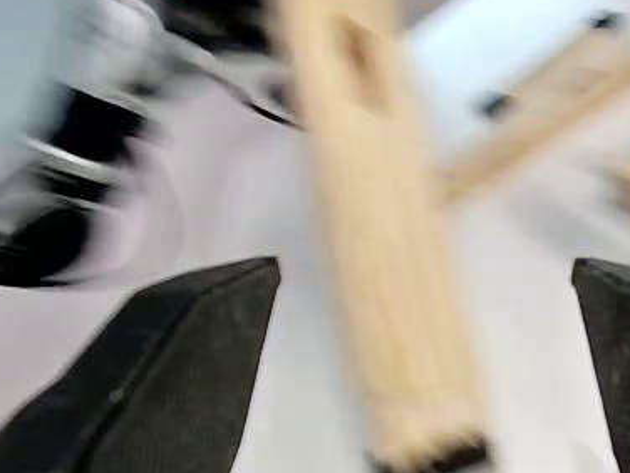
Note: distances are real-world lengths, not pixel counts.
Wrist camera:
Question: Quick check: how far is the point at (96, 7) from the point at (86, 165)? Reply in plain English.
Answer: The point at (96, 7) and the point at (86, 165) are 10.0 centimeters apart.

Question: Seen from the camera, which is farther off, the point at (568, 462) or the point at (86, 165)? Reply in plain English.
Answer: Comparing the point at (568, 462) with the point at (86, 165), the object at greater depth is the point at (86, 165).

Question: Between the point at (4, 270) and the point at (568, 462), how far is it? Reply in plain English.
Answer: Measured point to point, the point at (568, 462) and the point at (4, 270) are 34.5 centimeters apart.

